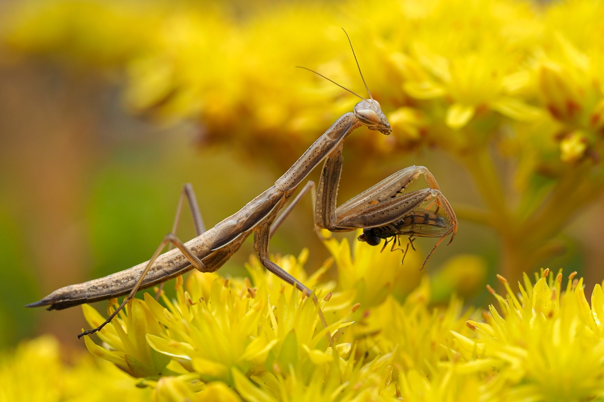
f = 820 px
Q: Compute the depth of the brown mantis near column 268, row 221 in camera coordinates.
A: 9.4 cm.
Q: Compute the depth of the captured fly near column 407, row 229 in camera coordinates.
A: 8.5 cm.
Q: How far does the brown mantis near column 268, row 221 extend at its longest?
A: 4.6 cm.
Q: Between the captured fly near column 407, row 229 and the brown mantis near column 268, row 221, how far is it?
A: 1.7 cm.
